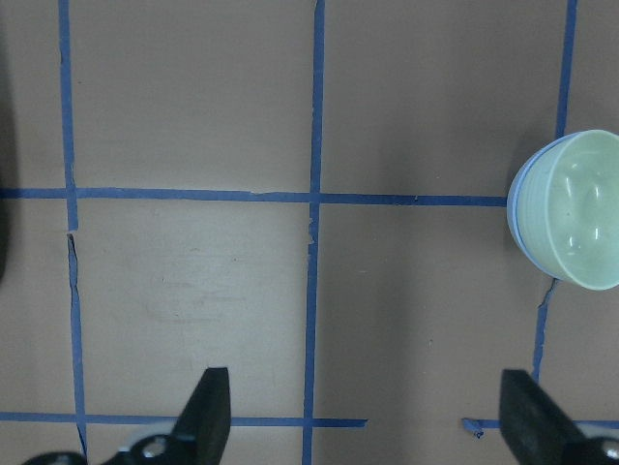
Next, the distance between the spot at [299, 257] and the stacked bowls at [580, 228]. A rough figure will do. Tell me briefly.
About 11 inches.

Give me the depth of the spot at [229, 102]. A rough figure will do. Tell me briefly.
17 inches from the camera.

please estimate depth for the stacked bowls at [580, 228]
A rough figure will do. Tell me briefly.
It's roughly 17 inches from the lens.

